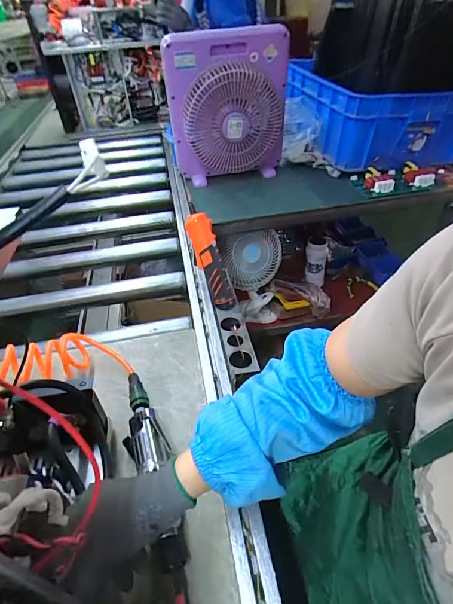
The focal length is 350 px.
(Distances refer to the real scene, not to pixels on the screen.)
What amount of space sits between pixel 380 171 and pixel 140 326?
0.815 meters

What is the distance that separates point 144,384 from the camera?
1.810 ft

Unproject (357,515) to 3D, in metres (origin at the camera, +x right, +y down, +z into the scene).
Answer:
(0.176, 0.288, 0.475)

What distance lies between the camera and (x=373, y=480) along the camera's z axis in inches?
18.10

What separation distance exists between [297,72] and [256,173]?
400 mm

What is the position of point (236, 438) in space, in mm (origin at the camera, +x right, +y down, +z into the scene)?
(10, 130, 334)

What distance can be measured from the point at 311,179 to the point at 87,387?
0.837m

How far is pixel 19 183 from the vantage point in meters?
1.161

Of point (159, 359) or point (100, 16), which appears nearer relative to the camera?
point (159, 359)

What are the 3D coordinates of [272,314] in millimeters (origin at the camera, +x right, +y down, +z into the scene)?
(152, 42, 1156)

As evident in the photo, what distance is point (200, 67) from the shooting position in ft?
2.799

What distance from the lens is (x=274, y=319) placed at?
1.156 meters

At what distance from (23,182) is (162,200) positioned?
0.488 meters

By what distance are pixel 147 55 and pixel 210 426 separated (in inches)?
59.52

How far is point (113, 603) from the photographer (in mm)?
316

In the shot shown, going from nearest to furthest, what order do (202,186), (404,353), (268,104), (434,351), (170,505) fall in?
(434,351)
(404,353)
(170,505)
(268,104)
(202,186)

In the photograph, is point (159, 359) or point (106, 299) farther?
point (106, 299)

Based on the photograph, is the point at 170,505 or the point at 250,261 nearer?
the point at 170,505

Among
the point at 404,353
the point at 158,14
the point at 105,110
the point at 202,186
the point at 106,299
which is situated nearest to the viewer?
the point at 404,353

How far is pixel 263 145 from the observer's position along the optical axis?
0.963m

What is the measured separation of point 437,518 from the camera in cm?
23.3

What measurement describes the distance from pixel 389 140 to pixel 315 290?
0.470 meters

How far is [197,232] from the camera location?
668 mm
